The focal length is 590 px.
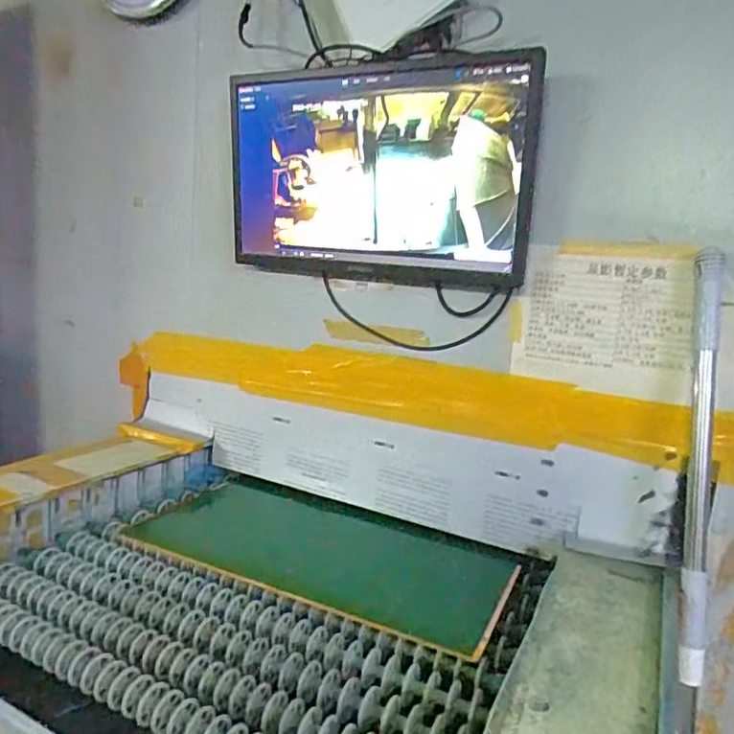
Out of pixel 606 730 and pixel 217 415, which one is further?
pixel 217 415

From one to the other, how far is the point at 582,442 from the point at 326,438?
436mm

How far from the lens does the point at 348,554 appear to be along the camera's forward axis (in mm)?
1004

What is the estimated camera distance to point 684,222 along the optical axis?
783 millimetres

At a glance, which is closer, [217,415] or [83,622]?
[83,622]

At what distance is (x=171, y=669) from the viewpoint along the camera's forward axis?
628mm

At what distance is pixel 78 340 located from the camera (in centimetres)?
138.8

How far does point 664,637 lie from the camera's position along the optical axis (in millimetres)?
641

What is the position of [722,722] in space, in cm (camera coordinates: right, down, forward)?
(50.1, 50.2, 82.8)

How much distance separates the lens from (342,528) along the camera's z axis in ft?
3.38

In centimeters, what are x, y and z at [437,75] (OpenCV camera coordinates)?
(10.5, -43.6, 87.7)

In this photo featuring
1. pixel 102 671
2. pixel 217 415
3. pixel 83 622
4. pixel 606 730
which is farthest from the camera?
pixel 217 415

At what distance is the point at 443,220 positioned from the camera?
86.8 cm

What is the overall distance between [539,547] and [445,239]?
0.49 metres

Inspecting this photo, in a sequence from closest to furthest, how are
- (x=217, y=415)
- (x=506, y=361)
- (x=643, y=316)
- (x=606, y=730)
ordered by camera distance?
(x=606, y=730) → (x=643, y=316) → (x=506, y=361) → (x=217, y=415)

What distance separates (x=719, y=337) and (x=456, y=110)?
0.47 m

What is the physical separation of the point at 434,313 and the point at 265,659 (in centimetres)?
54.8

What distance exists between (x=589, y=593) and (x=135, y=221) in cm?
112.0

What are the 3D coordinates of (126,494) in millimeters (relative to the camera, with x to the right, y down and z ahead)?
(-413, 220, 1010)

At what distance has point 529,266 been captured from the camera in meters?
0.85

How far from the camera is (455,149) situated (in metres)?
0.85

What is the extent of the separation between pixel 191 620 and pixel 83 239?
0.96 meters

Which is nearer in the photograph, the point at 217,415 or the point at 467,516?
the point at 467,516
